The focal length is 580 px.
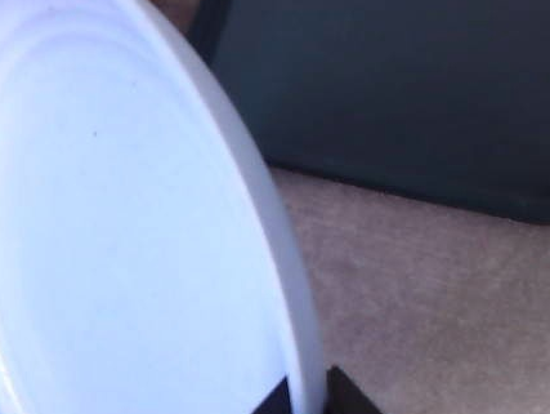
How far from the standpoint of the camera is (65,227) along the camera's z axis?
0.585 feet

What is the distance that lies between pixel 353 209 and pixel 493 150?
3.26 inches

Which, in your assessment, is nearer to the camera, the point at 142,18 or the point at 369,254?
the point at 142,18

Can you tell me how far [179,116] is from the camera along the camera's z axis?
0.134 meters

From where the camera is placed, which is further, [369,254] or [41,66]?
[369,254]

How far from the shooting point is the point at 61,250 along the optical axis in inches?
7.15

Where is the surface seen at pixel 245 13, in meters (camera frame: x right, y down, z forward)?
(-0.019, -0.129, 0.402)

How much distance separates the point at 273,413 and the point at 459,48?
29.3cm

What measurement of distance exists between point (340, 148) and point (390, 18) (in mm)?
88

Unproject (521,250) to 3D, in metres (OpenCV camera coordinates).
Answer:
(0.126, 0.022, 0.291)

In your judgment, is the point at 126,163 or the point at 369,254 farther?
the point at 369,254

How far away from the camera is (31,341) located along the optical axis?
20.2 centimetres

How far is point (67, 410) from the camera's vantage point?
7.51 inches

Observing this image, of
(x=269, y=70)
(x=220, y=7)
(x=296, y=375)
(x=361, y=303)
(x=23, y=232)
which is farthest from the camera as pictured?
(x=220, y=7)

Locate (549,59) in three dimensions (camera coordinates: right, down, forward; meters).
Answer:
(0.150, -0.080, 0.316)

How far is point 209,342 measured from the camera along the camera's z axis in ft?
0.456

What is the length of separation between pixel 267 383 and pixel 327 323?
195mm

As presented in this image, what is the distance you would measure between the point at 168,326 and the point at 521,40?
27.1 cm

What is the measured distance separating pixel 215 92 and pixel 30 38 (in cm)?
9.1

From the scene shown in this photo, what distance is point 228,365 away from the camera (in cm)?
13.4

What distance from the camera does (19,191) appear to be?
0.191 metres

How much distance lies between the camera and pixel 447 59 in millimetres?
338

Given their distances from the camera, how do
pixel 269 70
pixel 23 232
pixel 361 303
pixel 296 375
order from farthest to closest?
pixel 269 70, pixel 361 303, pixel 23 232, pixel 296 375
